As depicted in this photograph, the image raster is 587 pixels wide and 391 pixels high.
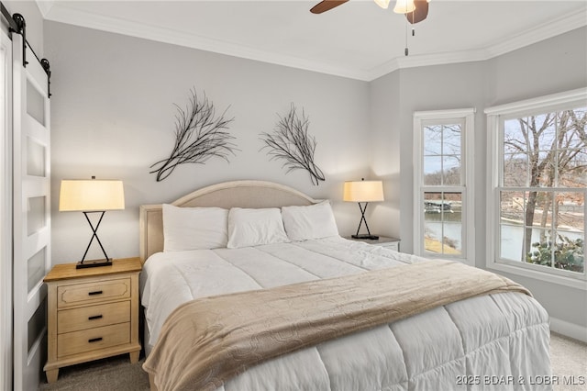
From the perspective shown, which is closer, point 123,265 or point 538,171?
point 123,265

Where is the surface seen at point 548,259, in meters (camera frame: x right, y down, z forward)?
(2.39, 0.60, 3.05)

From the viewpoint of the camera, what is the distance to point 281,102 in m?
3.64

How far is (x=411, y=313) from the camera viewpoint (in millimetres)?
1466

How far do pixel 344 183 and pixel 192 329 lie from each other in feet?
9.86

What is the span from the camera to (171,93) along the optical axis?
3088 mm

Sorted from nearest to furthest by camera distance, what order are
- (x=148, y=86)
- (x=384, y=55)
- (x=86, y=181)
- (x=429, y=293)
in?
(x=429, y=293), (x=86, y=181), (x=148, y=86), (x=384, y=55)

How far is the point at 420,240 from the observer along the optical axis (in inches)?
148

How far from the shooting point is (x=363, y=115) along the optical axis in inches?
166

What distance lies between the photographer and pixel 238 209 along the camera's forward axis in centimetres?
303

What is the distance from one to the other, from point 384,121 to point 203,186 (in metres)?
2.33

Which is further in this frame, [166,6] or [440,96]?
[440,96]

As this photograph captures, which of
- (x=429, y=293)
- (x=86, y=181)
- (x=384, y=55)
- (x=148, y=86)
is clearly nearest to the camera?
(x=429, y=293)

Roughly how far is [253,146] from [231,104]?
0.49 metres

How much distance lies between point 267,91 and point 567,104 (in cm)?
280

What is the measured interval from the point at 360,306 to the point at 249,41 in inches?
111

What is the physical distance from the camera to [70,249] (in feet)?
8.82

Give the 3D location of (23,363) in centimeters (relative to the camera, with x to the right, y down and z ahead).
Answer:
(-151, 94, 181)

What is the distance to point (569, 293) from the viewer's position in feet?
9.37

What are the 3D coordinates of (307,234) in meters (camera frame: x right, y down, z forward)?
(0.14, 0.38, 3.18)

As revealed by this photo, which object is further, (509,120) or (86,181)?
(509,120)

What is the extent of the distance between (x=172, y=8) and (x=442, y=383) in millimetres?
3125

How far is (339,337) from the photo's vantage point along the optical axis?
1293 millimetres
